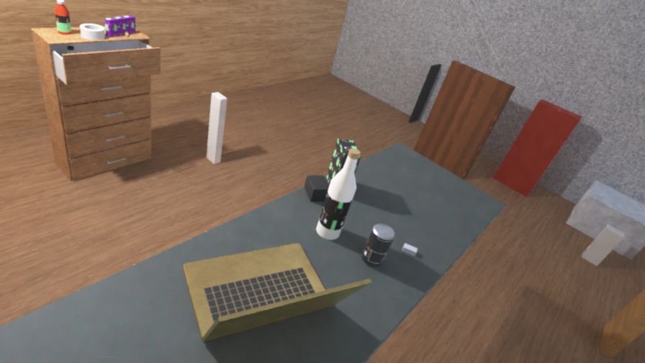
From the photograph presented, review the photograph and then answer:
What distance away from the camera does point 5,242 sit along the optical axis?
192.4 cm

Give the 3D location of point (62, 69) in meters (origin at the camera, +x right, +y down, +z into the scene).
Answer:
(-1.290, -0.555, 1.924)

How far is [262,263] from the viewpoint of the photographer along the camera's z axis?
1039mm

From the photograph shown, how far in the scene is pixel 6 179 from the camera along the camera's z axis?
225.6 centimetres

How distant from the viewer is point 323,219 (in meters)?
1.168

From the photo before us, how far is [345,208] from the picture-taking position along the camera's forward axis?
3.718 ft

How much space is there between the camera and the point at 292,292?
3.237ft

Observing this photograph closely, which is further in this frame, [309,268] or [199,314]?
[309,268]

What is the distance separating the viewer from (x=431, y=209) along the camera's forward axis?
1467 mm

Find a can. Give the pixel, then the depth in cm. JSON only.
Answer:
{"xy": [378, 245], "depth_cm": 109.0}

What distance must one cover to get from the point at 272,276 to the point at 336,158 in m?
0.524

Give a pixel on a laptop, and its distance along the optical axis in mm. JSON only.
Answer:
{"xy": [257, 288], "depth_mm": 970}

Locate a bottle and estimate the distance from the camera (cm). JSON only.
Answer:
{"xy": [338, 199], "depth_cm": 110.6}

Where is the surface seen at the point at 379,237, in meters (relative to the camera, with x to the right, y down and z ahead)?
(0.159, 0.155, 1.077)

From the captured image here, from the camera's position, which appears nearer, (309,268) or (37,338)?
(37,338)

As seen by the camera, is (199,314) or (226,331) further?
(199,314)

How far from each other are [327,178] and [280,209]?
272mm

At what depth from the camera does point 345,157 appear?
4.306 feet

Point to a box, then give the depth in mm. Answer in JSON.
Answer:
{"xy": [316, 188], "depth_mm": 1306}

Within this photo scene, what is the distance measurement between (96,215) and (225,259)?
1.563 m

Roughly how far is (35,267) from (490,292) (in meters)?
2.528
